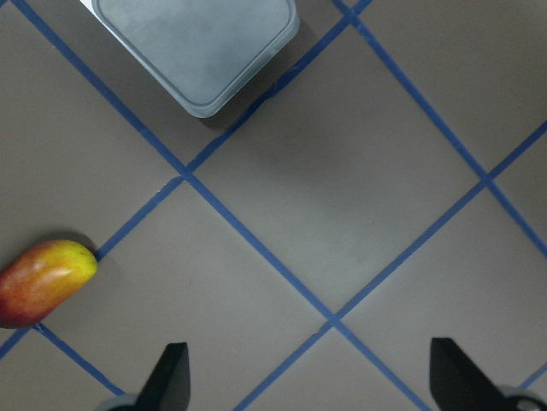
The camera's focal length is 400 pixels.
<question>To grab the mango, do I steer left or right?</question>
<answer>Left.</answer>
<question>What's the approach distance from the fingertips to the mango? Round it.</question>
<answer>22 cm.</answer>
